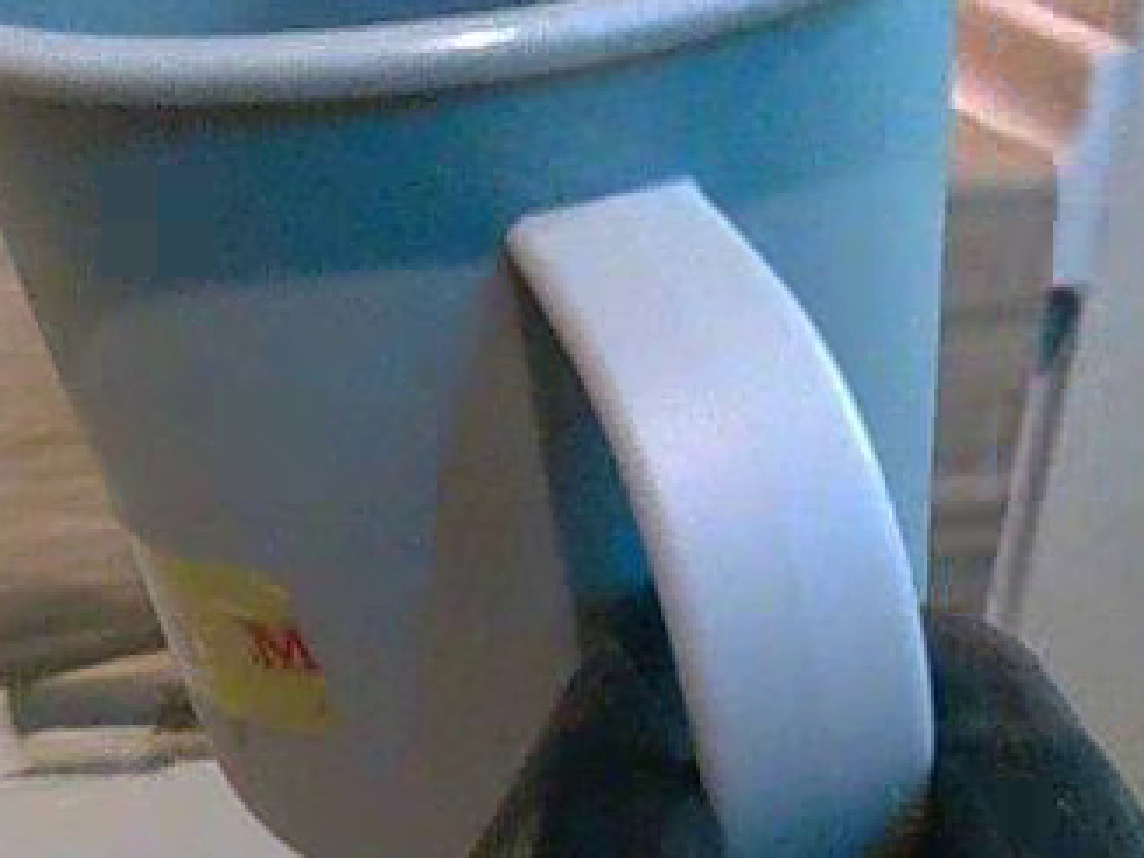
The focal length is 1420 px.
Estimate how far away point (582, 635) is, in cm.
10.8
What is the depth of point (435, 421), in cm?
9.6
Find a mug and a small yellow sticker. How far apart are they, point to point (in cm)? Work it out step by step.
Mug: pixel (463, 162), depth ≈ 8.4 cm
Small yellow sticker: pixel (229, 618), depth ≈ 11.7 cm
Offset across the image ≈ 3.8 cm
Depth offset = 11.7 − 8.4 = 3.3 cm
Straight-line distance = √(offset across the image² + depth offset²) = √(3.8² + 3.3²) = 5.0 cm
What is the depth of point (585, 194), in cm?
8.7
